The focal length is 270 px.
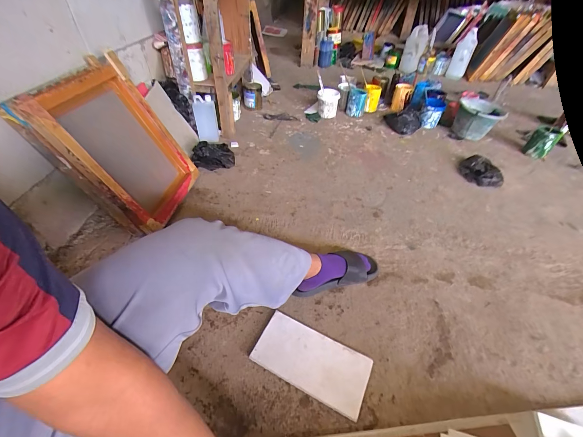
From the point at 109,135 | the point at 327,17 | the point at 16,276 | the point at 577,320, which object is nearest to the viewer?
the point at 16,276

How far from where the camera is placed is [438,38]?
212.5 centimetres

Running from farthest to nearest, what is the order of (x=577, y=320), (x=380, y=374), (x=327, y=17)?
1. (x=327, y=17)
2. (x=577, y=320)
3. (x=380, y=374)

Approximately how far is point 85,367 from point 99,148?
837 millimetres

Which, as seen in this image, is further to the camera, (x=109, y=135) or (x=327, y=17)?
(x=327, y=17)

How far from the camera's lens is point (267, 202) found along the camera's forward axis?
3.489ft

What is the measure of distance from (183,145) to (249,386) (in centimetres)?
101.1

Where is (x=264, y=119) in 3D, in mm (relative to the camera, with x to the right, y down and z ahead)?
(-145, -529, 1454)

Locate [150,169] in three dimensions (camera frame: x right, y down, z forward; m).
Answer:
(-0.517, -0.178, 0.994)

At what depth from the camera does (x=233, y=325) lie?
71.9cm

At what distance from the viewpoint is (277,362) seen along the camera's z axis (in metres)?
0.64

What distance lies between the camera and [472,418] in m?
0.58

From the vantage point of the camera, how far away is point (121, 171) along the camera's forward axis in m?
0.93

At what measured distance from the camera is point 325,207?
103.5 cm

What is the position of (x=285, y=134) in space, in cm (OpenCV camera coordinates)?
(-3.0, -43.0, 138.9)

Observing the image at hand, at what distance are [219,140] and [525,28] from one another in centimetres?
193.6

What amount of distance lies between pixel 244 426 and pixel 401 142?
1.30 meters

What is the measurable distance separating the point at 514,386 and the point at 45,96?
1352 millimetres

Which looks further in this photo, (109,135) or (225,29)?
(225,29)

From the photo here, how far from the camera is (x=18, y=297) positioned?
0.22 metres

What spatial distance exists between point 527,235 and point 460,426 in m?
0.72

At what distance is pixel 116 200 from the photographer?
2.632 feet

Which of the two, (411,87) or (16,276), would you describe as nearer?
(16,276)
